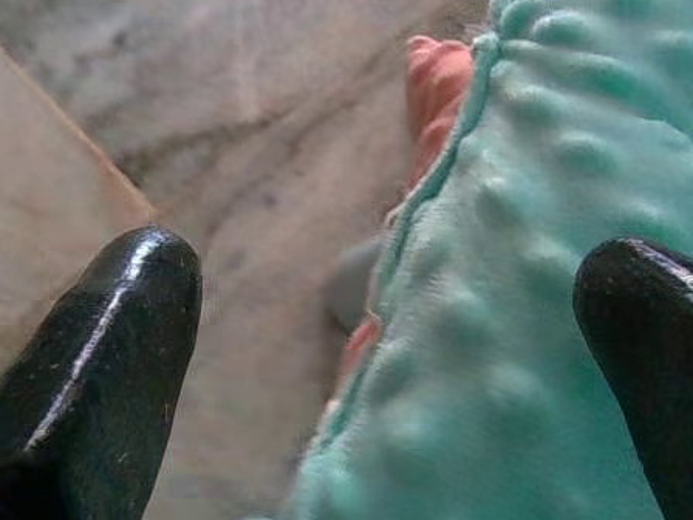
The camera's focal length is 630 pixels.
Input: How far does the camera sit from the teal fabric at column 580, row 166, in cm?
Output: 13.0 centimetres
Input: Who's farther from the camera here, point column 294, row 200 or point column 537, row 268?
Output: point column 294, row 200
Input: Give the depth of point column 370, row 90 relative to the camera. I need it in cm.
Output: 70.2 centimetres
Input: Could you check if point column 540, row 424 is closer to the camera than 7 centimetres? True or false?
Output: false
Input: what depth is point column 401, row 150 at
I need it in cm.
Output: 68.5 centimetres
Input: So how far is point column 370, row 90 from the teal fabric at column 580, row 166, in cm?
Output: 59.9 centimetres
